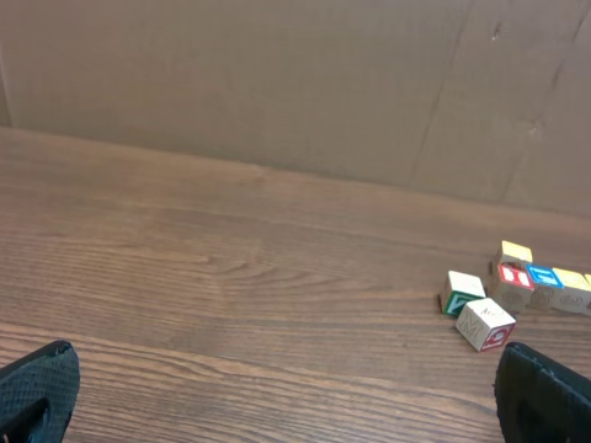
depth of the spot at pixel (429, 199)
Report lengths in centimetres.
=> 60.1
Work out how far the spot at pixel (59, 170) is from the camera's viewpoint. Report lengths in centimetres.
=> 51.0
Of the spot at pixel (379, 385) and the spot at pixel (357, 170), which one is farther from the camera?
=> spot at pixel (357, 170)
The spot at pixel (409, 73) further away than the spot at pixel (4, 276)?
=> yes
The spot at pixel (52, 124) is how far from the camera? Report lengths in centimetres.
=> 61.2
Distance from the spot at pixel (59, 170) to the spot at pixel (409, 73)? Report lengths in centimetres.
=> 48.2
